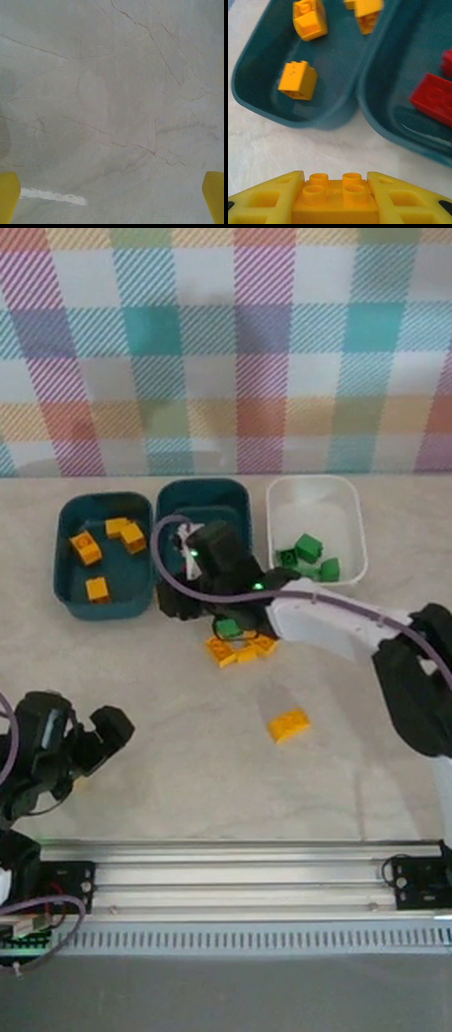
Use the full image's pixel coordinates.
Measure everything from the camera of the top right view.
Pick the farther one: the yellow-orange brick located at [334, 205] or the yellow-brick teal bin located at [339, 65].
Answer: the yellow-brick teal bin
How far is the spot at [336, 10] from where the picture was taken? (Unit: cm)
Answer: 28.0 cm
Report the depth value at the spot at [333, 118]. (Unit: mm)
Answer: 176 mm
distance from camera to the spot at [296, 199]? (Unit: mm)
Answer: 66 mm
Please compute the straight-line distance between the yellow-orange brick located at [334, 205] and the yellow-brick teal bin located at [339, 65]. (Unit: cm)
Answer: 20.8 cm
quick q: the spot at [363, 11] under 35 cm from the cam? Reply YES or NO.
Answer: YES
